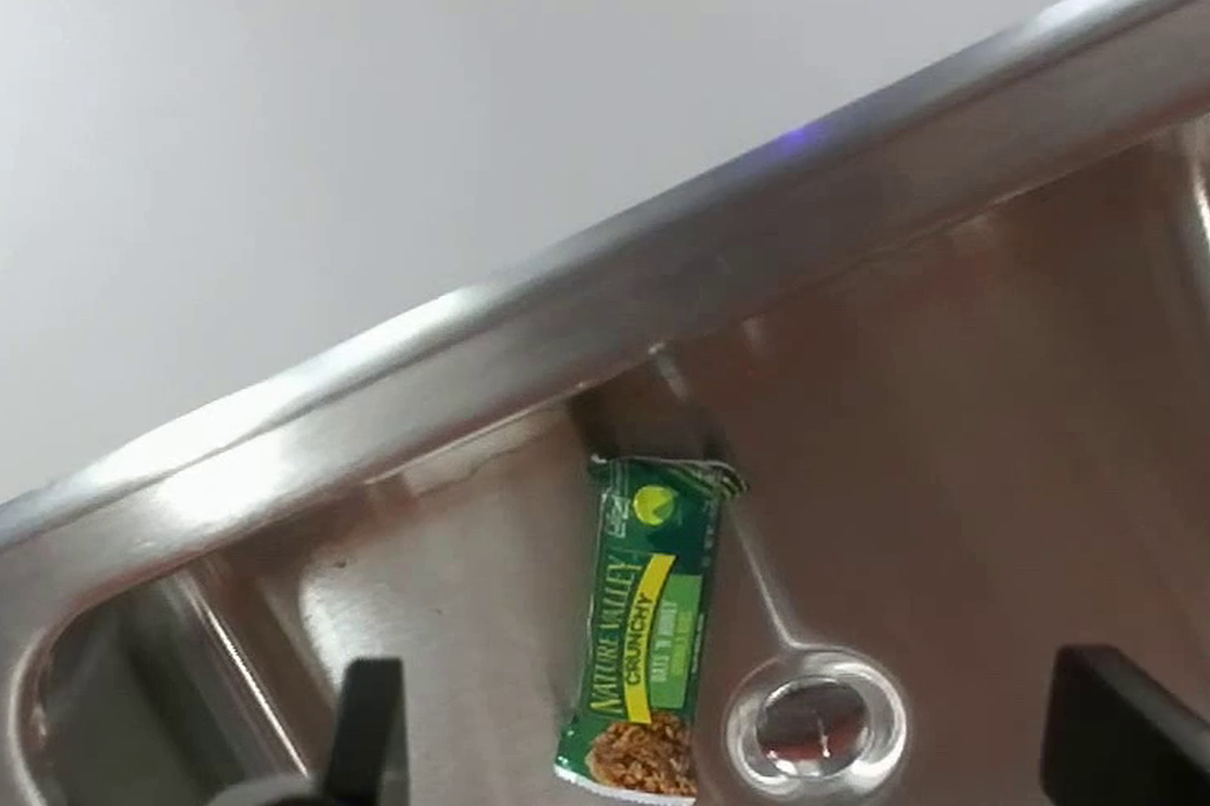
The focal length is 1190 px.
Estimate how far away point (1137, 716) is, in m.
0.14
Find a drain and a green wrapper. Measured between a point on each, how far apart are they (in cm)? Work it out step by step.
Drain: at (813, 728), depth ≈ 45.2 cm
Green wrapper: at (625, 749), depth ≈ 44.3 cm
Gap in the image plane ≈ 7.2 cm
Depth gap = 45.2 − 44.3 = 0.9 cm
Distance = √(gap in the image plane² + depth gap²) = √(7.2² + 0.9²) = 7.3 cm
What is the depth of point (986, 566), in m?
0.42
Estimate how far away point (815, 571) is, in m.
0.43
